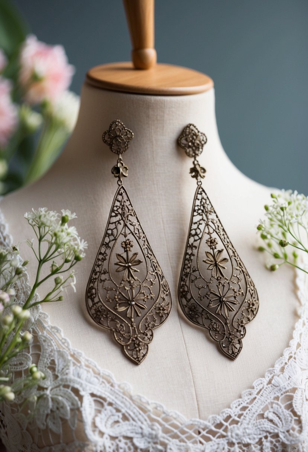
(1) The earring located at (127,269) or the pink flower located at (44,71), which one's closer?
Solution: the earring
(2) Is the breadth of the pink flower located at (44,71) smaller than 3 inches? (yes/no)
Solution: yes
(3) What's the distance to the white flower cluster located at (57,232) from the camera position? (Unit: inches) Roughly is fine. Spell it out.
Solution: eleven inches
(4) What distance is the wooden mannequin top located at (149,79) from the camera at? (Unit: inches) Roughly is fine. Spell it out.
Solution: thirteen inches
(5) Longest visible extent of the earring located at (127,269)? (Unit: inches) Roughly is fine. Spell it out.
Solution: four inches
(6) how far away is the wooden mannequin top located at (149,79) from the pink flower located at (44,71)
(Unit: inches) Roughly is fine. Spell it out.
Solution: six inches
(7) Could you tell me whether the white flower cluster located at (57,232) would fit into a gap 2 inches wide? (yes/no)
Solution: yes
